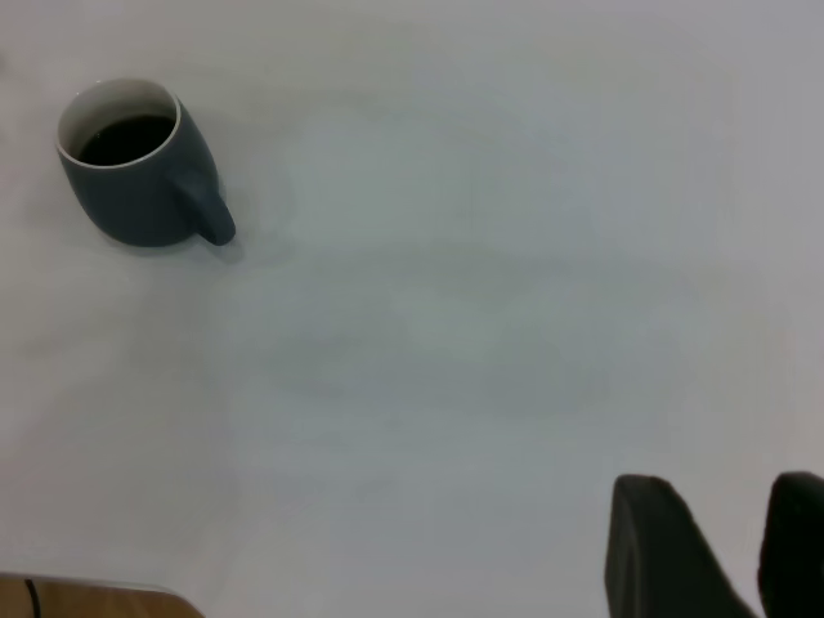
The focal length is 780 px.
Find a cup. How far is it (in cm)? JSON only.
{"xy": [142, 193], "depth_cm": 52.9}
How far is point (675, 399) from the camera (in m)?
0.526
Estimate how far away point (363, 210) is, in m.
0.602
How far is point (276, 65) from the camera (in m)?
0.678
